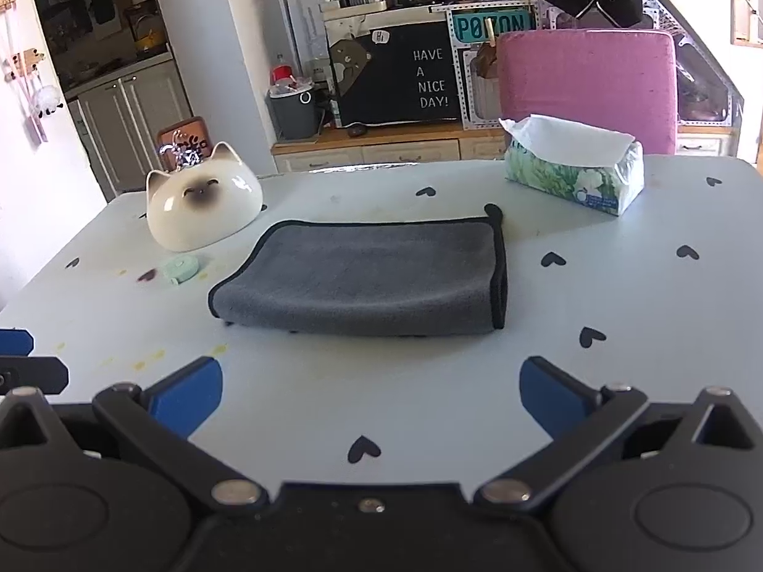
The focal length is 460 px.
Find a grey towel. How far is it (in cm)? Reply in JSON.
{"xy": [359, 279], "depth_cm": 47.6}
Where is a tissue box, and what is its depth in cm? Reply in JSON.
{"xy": [586, 165], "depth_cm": 46.8}
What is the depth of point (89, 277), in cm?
61.1
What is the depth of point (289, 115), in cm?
228.8
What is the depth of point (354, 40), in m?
2.01
